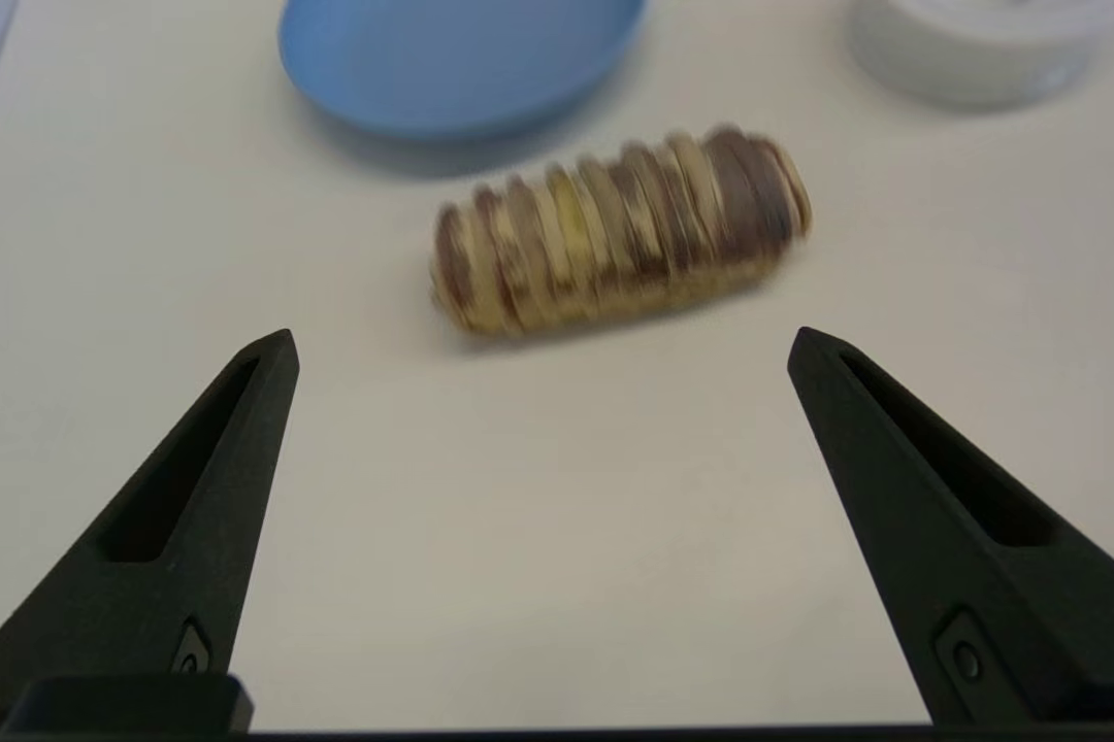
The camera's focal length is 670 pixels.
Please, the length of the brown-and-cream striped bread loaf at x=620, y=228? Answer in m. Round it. 0.15
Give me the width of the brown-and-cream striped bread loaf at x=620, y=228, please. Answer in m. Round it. 0.07
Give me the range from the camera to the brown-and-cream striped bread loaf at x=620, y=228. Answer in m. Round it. 0.25
